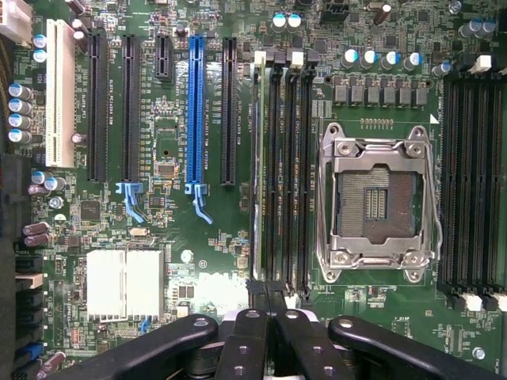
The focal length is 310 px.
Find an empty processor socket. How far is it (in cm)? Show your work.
Position in the image: (379, 204)
Endpoints: (377, 268), (381, 139)
Size in the image = √((381 − 377)² + (268 − 139)²) = 129 px
Physical size ≈ 8.4 cm
Depth = focal length × physical size / size in the image = 310 × 8.4 / 129 = 20.2 cm
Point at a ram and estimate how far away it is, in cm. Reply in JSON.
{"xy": [258, 158], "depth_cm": 20.0}
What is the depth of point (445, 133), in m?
0.20
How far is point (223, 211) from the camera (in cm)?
20.2
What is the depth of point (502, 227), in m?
0.21
